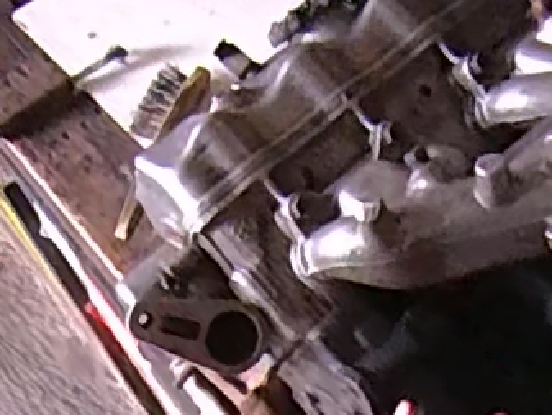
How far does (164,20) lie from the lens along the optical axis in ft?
3.33

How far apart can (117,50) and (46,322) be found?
691 millimetres

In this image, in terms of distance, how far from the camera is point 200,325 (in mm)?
510

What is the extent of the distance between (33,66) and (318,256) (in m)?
0.61

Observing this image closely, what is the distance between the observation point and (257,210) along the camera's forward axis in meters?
0.53

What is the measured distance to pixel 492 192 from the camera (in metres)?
0.46

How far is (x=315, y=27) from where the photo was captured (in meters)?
0.59

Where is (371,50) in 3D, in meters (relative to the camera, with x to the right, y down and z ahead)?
(0.058, -0.096, 0.568)

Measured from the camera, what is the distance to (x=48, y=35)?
103.1cm

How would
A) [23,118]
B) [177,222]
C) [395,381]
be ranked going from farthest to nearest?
[23,118], [177,222], [395,381]

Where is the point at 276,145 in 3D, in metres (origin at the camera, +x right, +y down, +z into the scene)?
(0.000, -0.036, 0.539)

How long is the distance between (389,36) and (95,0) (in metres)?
0.57

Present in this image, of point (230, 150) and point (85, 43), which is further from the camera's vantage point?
point (85, 43)

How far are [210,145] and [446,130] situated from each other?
0.464 feet

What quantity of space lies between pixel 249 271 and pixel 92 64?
536 millimetres

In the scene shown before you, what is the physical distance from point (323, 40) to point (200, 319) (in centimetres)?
19.9

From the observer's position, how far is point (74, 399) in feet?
4.89

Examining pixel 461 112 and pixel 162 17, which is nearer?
pixel 461 112

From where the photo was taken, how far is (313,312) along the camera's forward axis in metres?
0.52

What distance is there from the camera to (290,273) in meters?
0.52

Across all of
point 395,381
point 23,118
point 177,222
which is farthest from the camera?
point 23,118

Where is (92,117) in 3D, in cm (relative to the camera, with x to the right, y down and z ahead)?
(-19.1, -9.4, 96.2)

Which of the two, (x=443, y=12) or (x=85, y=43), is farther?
(x=85, y=43)
